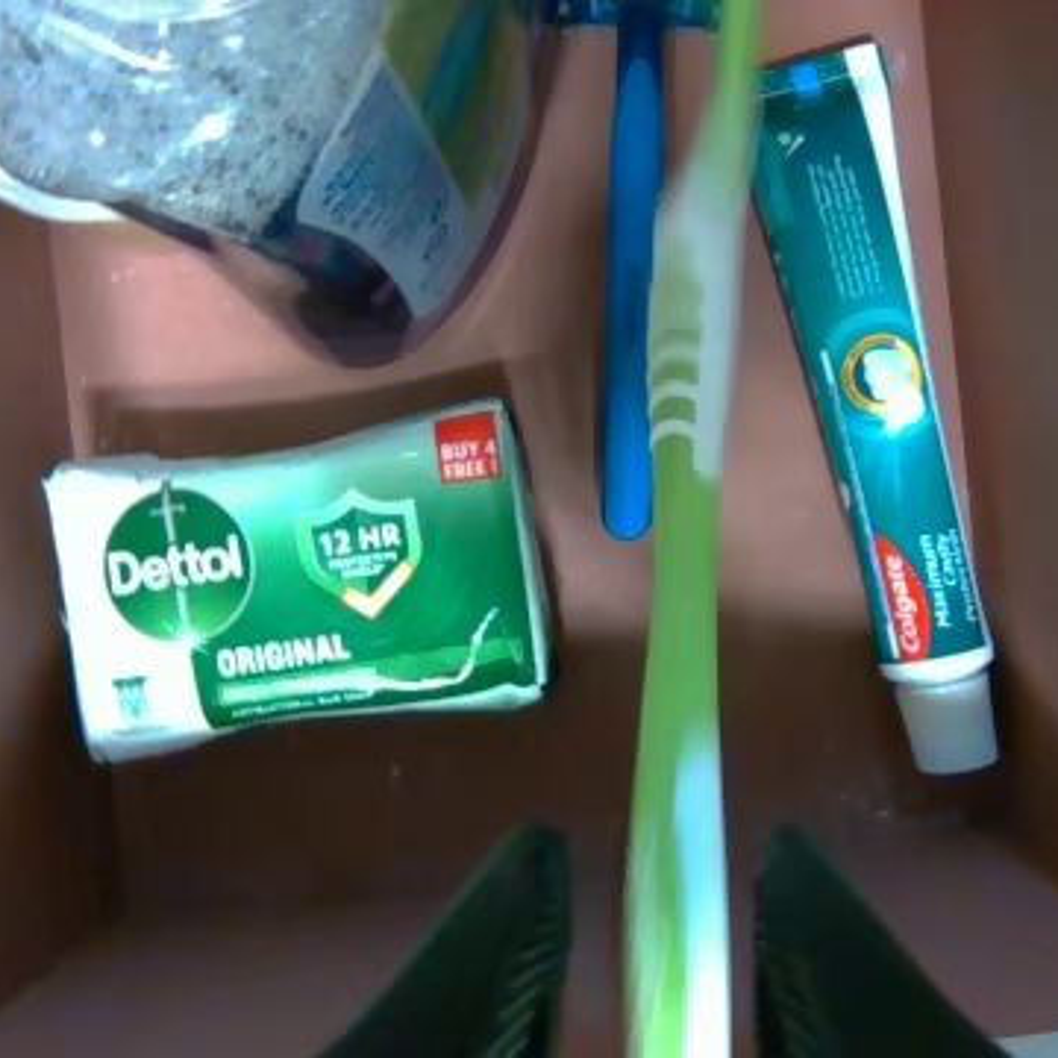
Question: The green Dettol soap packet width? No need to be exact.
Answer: 5 cm.

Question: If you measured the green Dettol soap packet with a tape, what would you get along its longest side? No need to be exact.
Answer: 8 cm.

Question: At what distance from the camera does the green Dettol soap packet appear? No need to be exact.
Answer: 17 cm.

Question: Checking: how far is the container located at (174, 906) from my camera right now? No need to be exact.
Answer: 20 cm.

